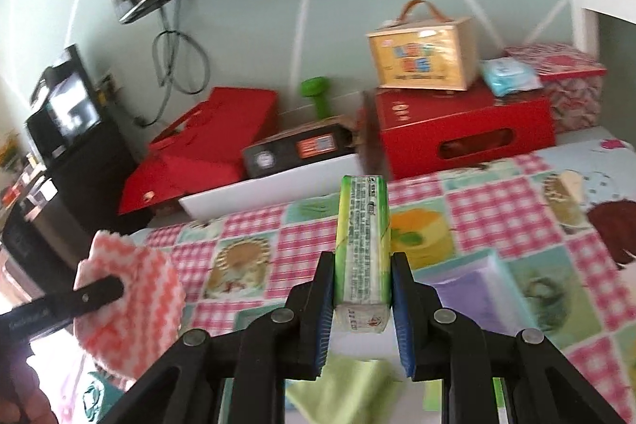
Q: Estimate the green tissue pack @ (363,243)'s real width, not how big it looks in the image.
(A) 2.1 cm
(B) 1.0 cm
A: A
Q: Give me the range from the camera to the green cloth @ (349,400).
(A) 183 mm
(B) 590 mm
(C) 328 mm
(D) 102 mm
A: A
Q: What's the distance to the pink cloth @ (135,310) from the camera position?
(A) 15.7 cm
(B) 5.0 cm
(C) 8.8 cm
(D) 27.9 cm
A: A
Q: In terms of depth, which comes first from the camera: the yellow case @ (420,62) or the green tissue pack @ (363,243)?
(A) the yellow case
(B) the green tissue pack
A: B
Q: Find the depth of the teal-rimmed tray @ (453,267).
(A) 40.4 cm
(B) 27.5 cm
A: B
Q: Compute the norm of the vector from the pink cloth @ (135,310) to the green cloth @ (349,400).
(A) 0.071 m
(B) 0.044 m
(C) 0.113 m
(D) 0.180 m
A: D
